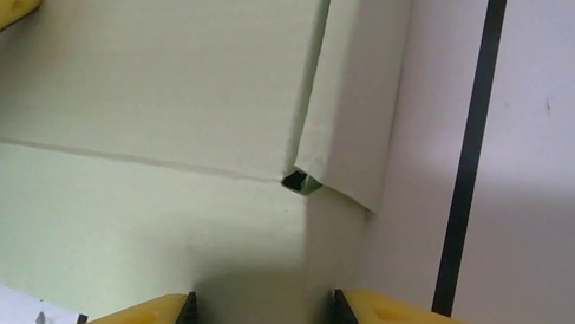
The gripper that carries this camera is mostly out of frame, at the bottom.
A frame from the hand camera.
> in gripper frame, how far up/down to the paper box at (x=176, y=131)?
3.3 cm up
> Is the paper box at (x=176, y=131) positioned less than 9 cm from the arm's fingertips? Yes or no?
Yes
